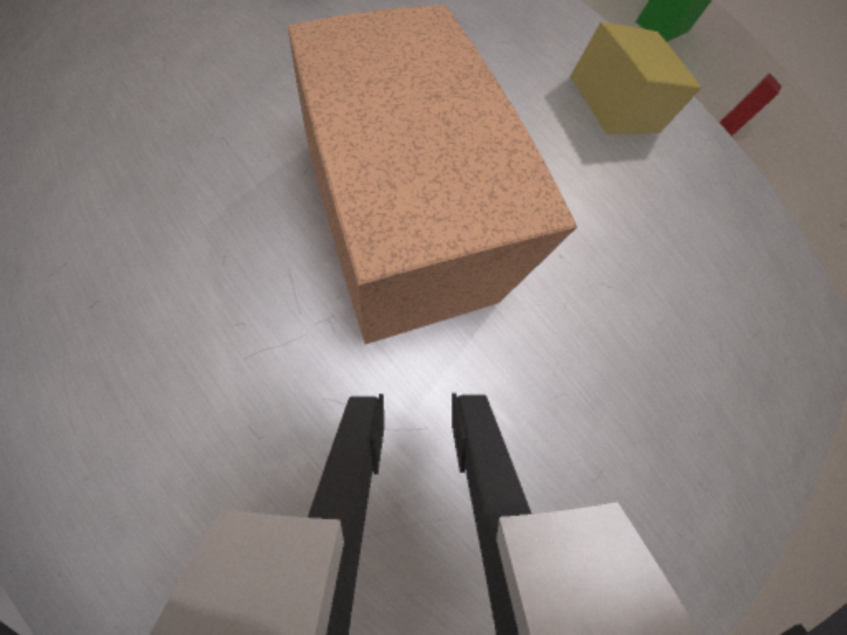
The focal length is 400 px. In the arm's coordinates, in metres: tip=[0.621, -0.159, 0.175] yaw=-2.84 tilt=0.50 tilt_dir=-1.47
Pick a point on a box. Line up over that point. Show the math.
Box: at (421, 167)
Where the gripper would land: (399, 413)
Gap right in the picture ≈ 0.001 m
Gap up in the picture ≈ 0.068 m
Picture right, in the arm's axes = (cos(yaw), sin(yaw)) = (cos(-2.84), sin(-2.84)) = (-0.955, -0.297)
Picture up, in the arm's axes = (-sin(yaw), cos(yaw)) = (0.297, -0.955)
Move = gap right × picture right + gap up × picture up = 0.001 × (-0.955, -0.297) + 0.068 × (0.297, -0.955) = (0.019, -0.065) m
Goal = tip + move = (0.621, -0.159) + (0.019, -0.065) = (0.640, -0.224) m
Distance to move = √(0.019² + (-0.065)²) = 0.068 m
Lined up before moving (within 0.02 m)? 0.068 ≥ 0.02, so no
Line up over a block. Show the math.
Block: at (632, 80)
Where the gripper would land: (399, 413)
Gap right in the picture ≈ 0.137 m
Gap up in the picture ≈ 0.184 m
Picture right, in the arm's axes = (cos(yaw), sin(yaw)) = (cos(-2.84), sin(-2.84)) = (-0.955, -0.297)
Picture up, in the arm's axes = (-sin(yaw), cos(yaw)) = (0.297, -0.955)
Move = gap right × picture right + gap up × picture up = 0.137 × (-0.955, -0.297) + 0.184 × (0.297, -0.955) = (-0.076, -0.216) m
Goal = tip + move = (0.621, -0.159) + (-0.076, -0.216) = (0.545, -0.375) m
Distance to move = √((-0.076)² + (-0.216)²) = 0.229 m
Lined up before moving (within 0.02 m)? 0.229 ≥ 0.02, so no
